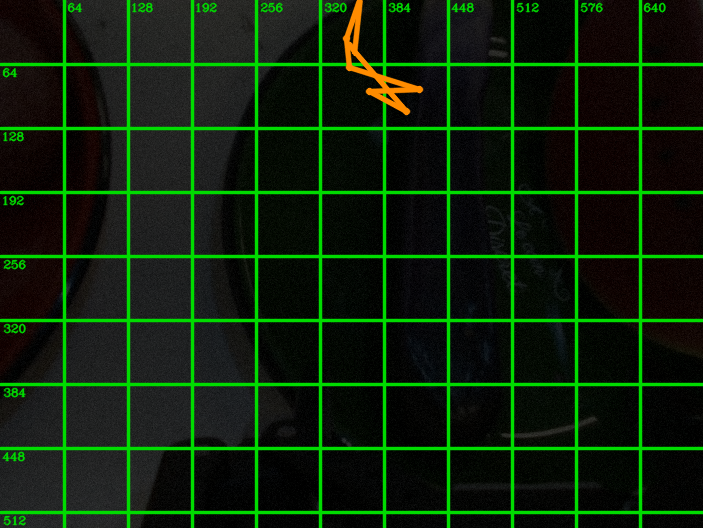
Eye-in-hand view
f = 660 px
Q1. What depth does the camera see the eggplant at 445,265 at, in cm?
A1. ~23.7 centimetres

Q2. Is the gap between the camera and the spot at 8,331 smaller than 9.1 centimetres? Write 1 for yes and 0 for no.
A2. 0

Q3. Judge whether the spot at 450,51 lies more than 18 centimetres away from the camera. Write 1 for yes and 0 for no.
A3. 1

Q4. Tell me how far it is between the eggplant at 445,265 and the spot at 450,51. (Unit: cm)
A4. ~8.6 centimetres

